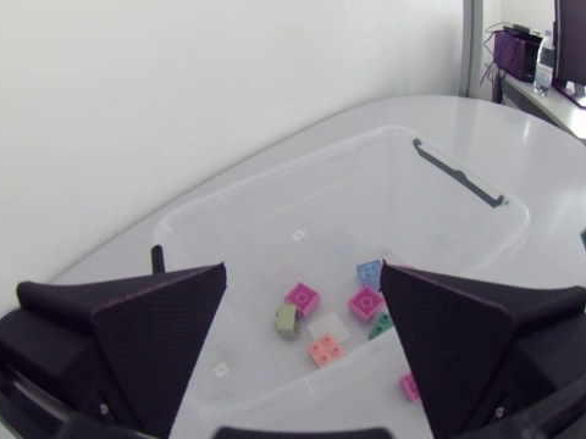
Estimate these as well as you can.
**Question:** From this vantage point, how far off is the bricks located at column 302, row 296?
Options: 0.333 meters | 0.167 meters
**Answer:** 0.333 meters

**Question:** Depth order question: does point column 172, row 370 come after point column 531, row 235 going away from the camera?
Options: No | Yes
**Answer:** No

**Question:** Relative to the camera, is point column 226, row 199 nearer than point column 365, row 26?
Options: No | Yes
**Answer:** Yes

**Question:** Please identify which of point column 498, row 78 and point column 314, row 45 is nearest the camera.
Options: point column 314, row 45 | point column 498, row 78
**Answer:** point column 314, row 45

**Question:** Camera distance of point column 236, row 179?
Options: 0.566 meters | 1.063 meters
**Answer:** 0.566 meters

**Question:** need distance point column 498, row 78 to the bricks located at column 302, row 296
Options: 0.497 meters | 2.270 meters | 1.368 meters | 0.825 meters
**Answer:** 1.368 meters

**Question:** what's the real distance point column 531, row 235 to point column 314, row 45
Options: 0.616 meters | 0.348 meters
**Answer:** 0.616 meters

